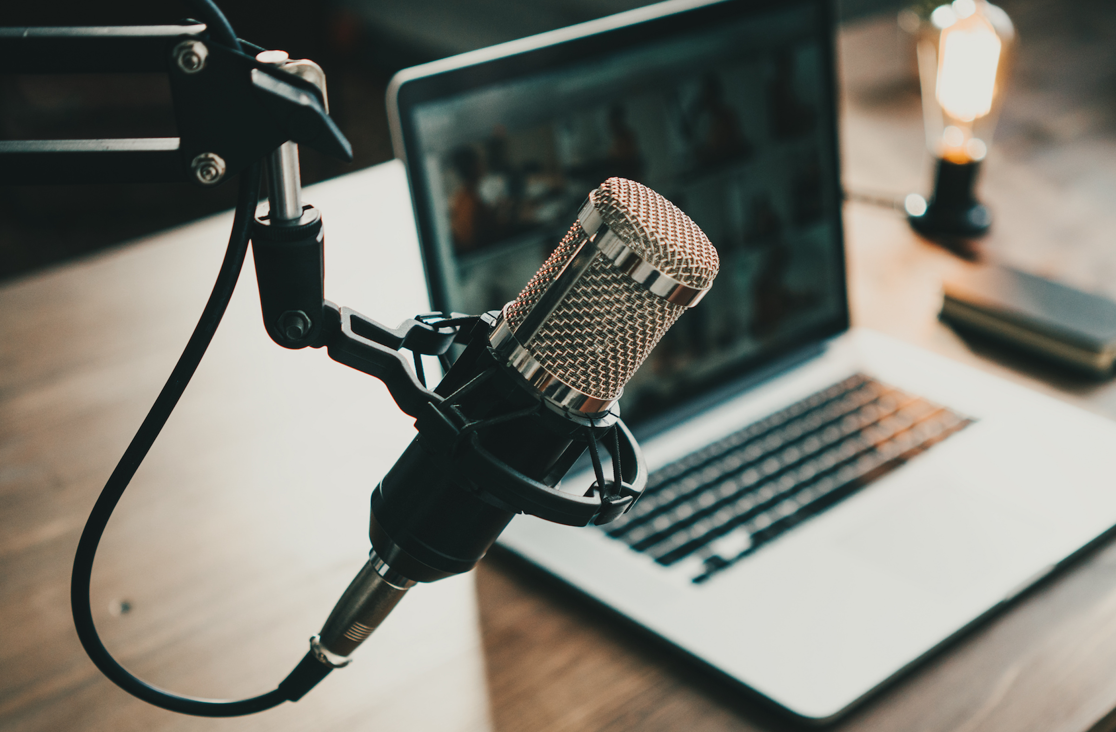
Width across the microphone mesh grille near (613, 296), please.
~4.8 centimetres.

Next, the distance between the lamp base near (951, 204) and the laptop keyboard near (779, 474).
~37.4 centimetres.

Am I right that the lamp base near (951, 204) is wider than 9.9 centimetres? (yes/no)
No.

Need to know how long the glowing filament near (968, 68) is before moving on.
~7.9 centimetres.

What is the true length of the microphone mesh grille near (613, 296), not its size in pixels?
~7.3 centimetres.

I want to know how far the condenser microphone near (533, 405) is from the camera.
~53.0 centimetres.

